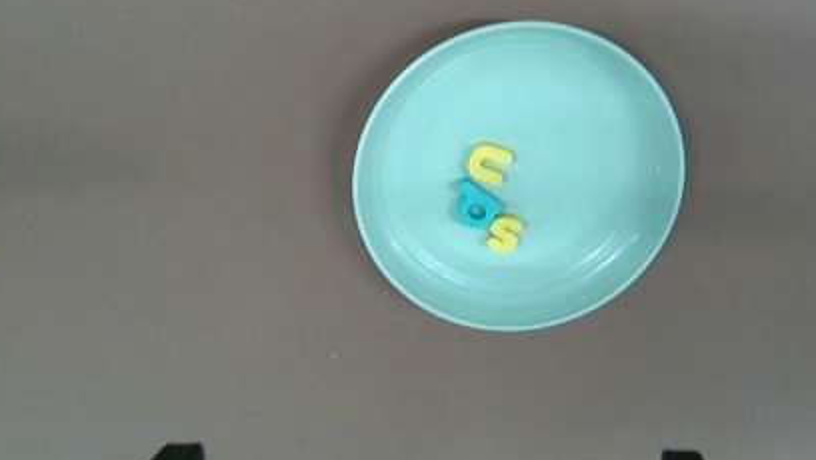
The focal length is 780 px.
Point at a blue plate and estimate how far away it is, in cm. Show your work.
Pixel: (523, 243)
Opposite edges: (355, 176), (683, 176)
Size in the image = 683 − 355 = 328 px
True size ≈ 19.7 cm
Distance = focal length × true size / size in the image = 780 × 19.7 / 328 = 46.8 cm
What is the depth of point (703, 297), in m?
0.53
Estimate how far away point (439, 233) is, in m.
0.49
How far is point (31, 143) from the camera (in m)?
0.45
